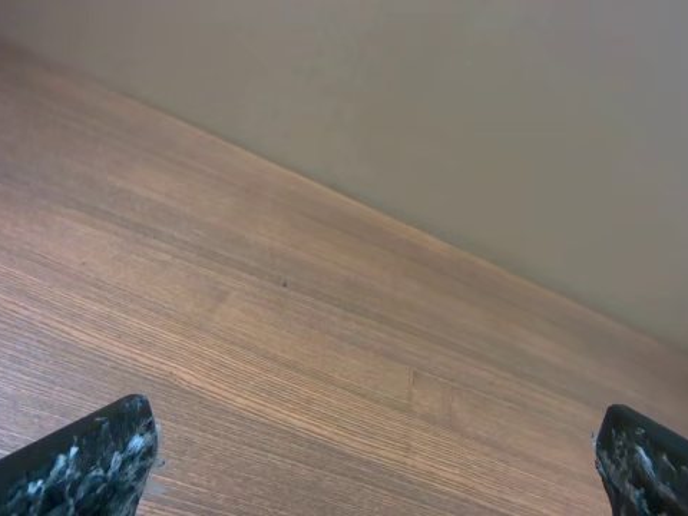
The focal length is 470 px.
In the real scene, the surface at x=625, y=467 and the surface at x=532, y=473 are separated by 30.2 centimeters, point to point.
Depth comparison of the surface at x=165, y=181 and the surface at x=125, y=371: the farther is the surface at x=165, y=181.
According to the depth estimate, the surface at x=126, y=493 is 8.9 centimeters from the camera.
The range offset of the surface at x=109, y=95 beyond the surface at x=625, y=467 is 50.2 centimeters.
